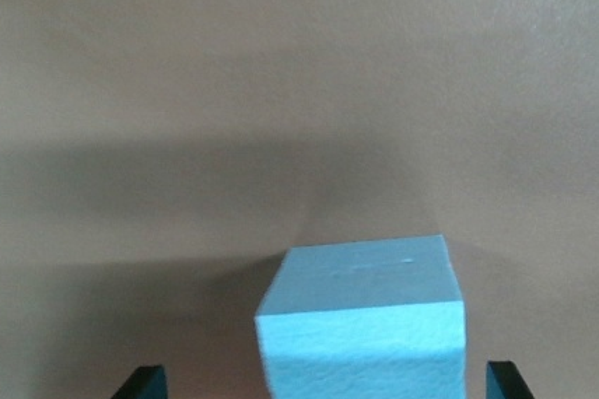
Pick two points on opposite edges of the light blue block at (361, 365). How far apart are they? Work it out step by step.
Physical size ≈ 5.4 cm
Edges: (266, 373), (464, 357)
Size in pixels = √((464 − 266)² + (373 − 357)²) = 199 px
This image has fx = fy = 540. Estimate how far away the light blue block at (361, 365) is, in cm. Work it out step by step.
Distance from the camera = focal length × physical size / size in pixels = 540 × 5.4 / 199 = 14.7 cm
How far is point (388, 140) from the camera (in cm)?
20.1
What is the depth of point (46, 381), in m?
0.228
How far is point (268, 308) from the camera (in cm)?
15.2
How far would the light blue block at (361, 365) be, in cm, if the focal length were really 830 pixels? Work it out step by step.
Distance from the camera = focal length × physical size / size in pixels = 830 × 5.4 / 199 = 22.5 cm
